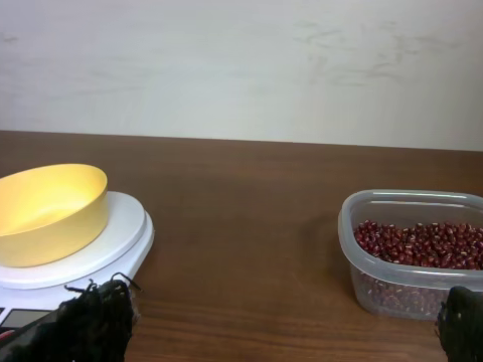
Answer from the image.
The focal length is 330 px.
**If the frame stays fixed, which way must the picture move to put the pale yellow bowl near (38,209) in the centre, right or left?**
right

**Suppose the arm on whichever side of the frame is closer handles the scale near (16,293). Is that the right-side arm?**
no

